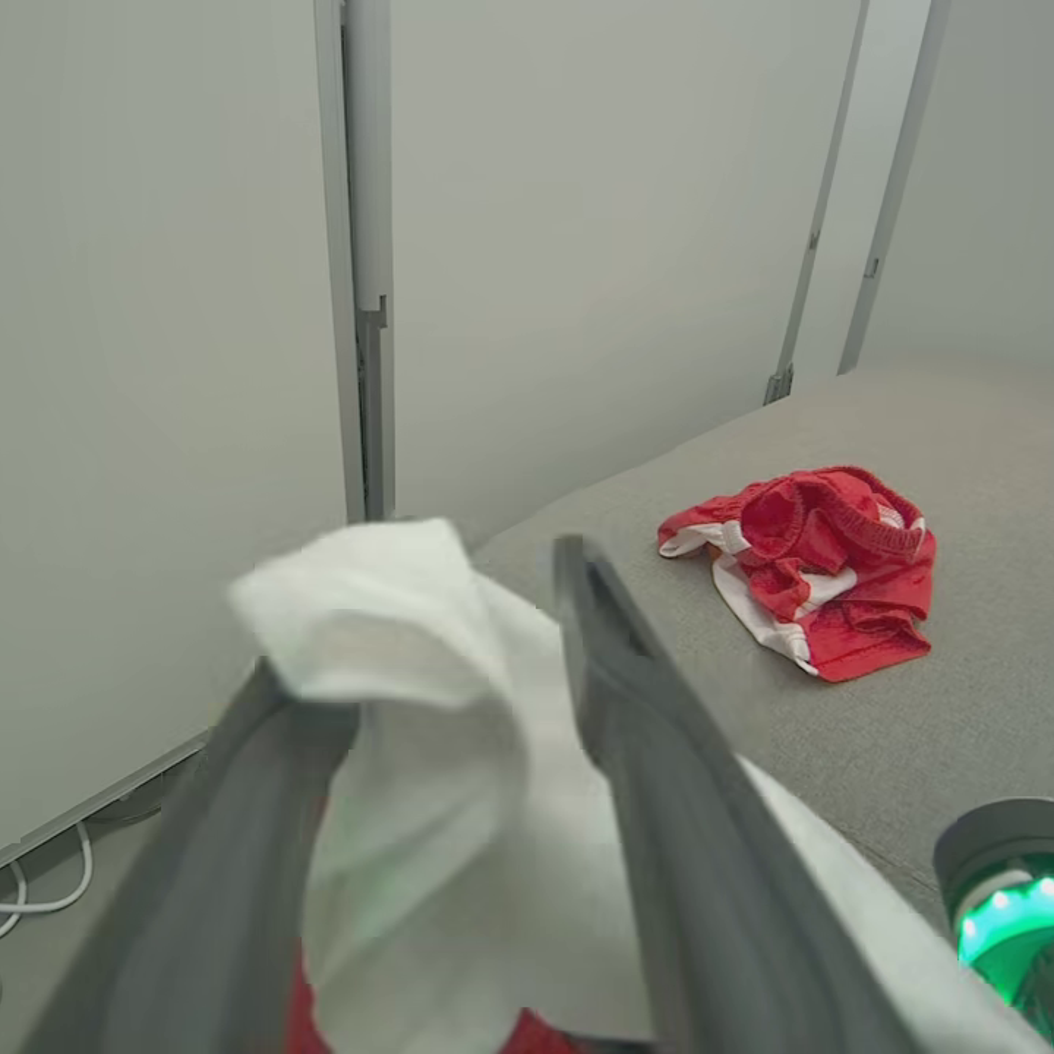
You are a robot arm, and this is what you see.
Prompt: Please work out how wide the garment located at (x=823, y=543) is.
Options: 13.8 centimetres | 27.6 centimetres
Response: 13.8 centimetres

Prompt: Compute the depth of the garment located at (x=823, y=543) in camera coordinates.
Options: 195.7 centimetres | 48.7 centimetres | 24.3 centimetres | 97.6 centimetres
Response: 48.7 centimetres

